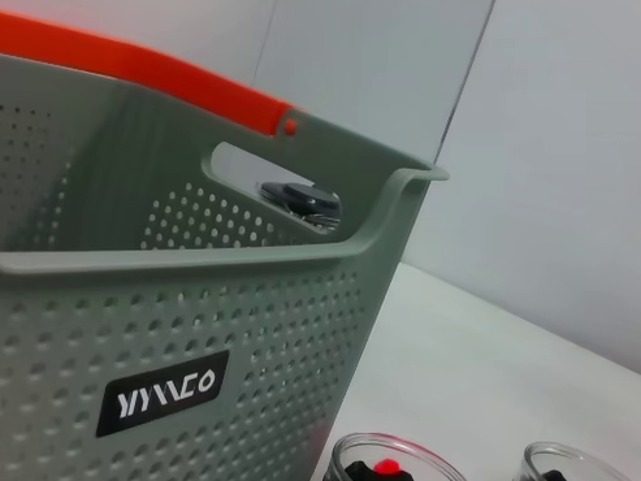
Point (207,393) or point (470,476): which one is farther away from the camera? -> I think point (470,476).
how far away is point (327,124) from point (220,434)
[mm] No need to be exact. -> Best guess: 208 mm.
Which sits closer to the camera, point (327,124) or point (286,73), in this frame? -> The closer one is point (327,124).
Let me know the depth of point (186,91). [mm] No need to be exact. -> That's 515 mm.
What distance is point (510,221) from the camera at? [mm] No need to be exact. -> 949 mm, roughly.
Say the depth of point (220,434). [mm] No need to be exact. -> It's 325 mm away.
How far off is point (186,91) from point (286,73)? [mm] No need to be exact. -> Around 186 mm.
